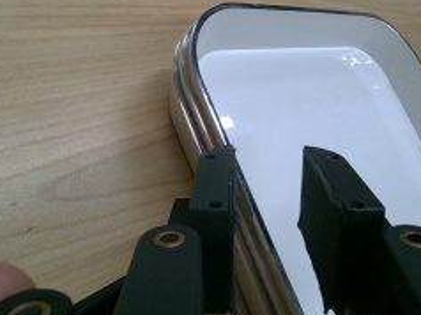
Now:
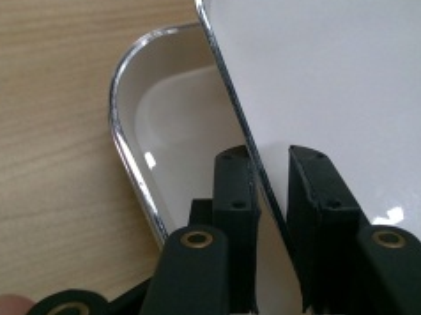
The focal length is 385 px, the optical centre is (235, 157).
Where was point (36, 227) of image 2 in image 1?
[149, 199]
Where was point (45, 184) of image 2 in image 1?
[149, 160]
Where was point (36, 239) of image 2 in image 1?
[151, 211]
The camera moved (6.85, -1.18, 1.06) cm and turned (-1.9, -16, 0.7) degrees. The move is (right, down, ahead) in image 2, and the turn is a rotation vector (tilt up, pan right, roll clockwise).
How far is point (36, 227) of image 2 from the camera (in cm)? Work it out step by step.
In image 1: (149, 199)
Lens distortion: small
Corrected for the turn = (149, 199) rotated by (1.9, 16, -0.7) degrees = (258, 186)
Parallax in x = 258 - 36 = 222 px
Pixels from centre = 258 - 235 = 23 px
Depth = (focal length * move right - pixels from centre * move ahead) / parallax = (385 * 6.85 - 23 * 1.06) / 222 = (2637.25 - 24.38) / 222 = 2612.87 / 222 = 11.8 cm
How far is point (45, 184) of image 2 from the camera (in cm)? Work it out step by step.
In image 1: (149, 160)
Lens distortion: small
Corrected for the turn = (149, 160) rotated by (1.9, 16, -0.7) degrees = (258, 148)
Parallax in x = 258 - 45 = 213 px
Pixels from centre = 258 - 235 = 23 px
Depth = (focal length * move right - pixels from centre * move ahead) / parallax = (385 * 6.85 - 23 * 1.06) / 213 = (2637.25 - 24.38) / 213 = 2612.87 / 213 = 12.3 cm
